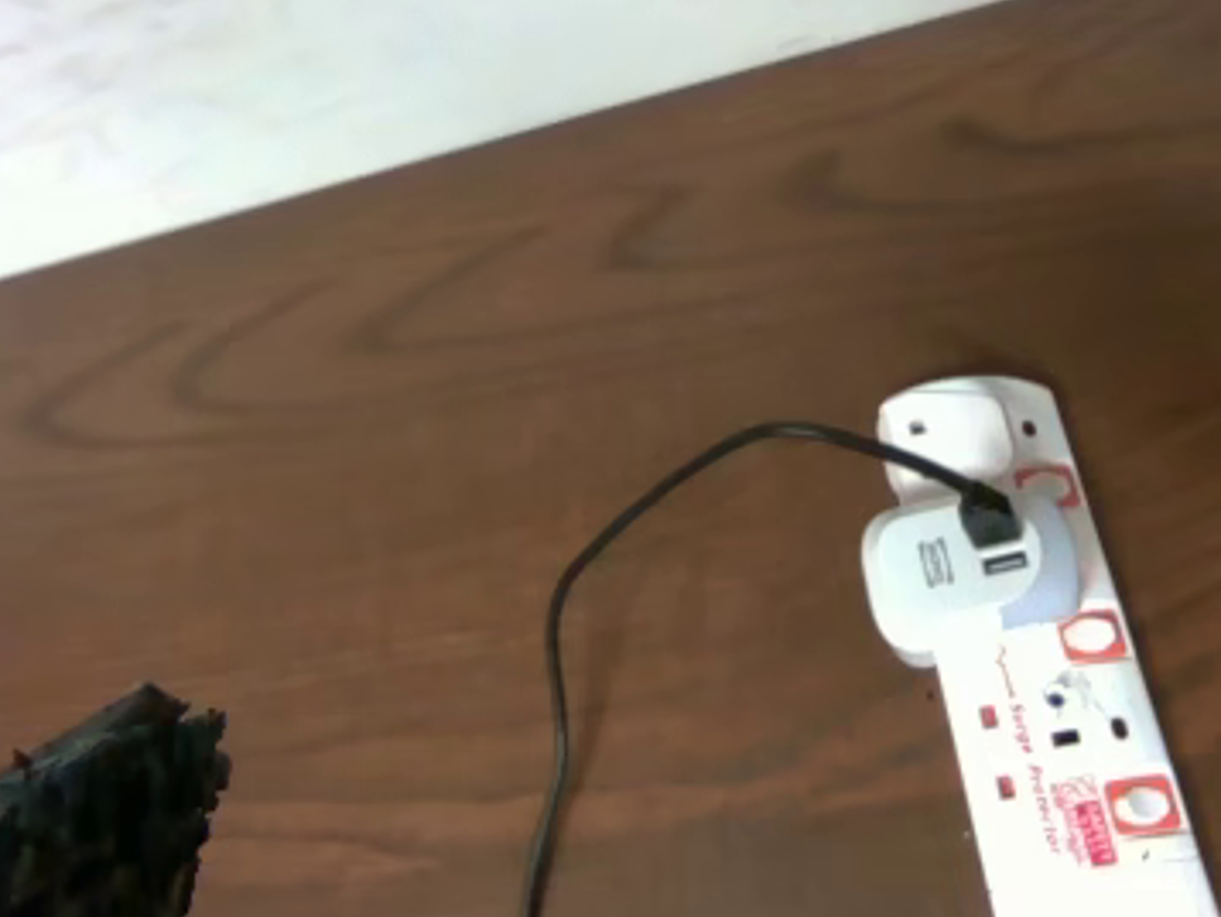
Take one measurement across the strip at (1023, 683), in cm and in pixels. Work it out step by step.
True size ≈ 6.6 cm
Edge pixels: (945, 708), (1134, 648)
Size in pixels = √((1134 - 945)² + (708 - 648)²) = 198 px
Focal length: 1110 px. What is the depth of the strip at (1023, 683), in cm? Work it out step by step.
Depth = focal length · true size / size in pixels = 1110 · 6.6 / 198 = 37.0 cm
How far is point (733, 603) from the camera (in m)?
0.436
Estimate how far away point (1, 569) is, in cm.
54.5
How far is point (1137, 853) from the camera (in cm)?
33.6
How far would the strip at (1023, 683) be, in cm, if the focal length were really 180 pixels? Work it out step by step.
Depth = focal length · true size / size in pixels = 180 · 6.6 / 198 = 6.0 cm
